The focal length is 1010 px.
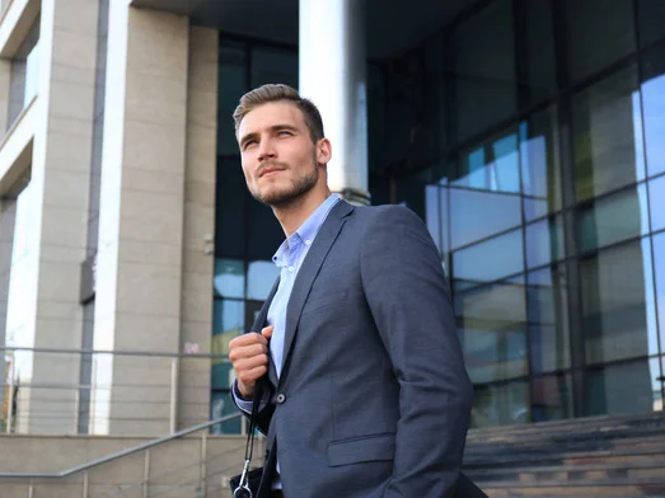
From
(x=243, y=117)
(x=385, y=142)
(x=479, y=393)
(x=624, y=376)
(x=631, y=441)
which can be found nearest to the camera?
(x=243, y=117)

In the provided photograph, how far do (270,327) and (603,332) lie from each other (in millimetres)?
13993

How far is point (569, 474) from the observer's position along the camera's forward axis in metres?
10.1

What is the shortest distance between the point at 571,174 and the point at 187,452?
7.73 meters

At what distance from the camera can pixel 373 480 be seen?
205 centimetres

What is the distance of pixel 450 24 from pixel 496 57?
164cm

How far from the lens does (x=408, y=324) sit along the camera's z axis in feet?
6.90

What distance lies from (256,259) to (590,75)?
277 inches

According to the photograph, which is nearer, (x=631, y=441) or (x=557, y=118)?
(x=631, y=441)

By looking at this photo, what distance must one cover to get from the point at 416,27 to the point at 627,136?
6.03 metres

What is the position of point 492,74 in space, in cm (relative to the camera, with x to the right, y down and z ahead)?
(300, -328, 1899)

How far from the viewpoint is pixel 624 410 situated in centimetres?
1490

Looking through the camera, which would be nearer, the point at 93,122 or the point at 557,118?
the point at 557,118

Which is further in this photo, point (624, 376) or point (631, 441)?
point (624, 376)

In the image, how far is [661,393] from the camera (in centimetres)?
1434

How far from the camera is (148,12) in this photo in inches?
739

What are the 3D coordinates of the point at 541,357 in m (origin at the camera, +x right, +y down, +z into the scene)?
(3.47, 1.81, 16.83)

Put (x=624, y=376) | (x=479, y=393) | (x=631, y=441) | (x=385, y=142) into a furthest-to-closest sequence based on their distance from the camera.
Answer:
(x=385, y=142)
(x=479, y=393)
(x=624, y=376)
(x=631, y=441)

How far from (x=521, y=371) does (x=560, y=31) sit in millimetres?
5924

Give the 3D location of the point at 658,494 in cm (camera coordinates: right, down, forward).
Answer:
(281, 212, 874)

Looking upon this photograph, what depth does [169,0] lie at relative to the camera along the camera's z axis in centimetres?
1859

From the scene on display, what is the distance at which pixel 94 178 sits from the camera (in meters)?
20.2

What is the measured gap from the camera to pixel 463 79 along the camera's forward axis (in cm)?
1972
